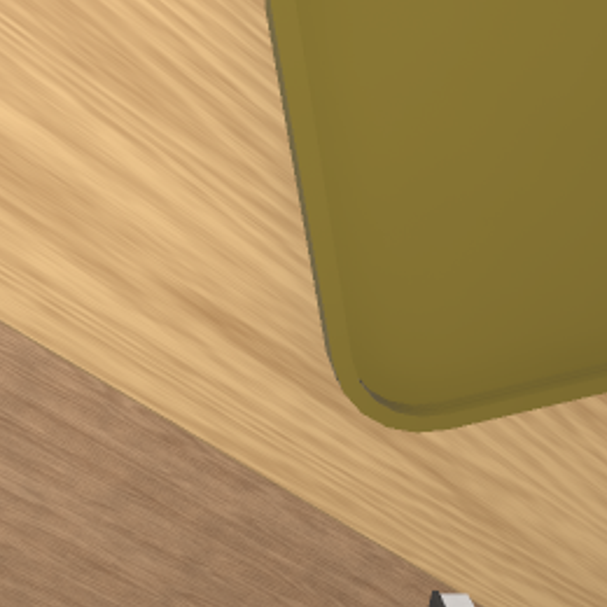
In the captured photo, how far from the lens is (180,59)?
222mm

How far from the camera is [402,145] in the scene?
24.1 centimetres

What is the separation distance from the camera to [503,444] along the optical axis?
11.40 inches

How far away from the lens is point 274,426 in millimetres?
268

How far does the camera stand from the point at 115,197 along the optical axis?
0.755 ft

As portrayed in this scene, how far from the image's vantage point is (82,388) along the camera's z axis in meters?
0.949

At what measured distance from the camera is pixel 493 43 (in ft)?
0.777

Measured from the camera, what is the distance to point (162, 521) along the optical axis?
3.427ft
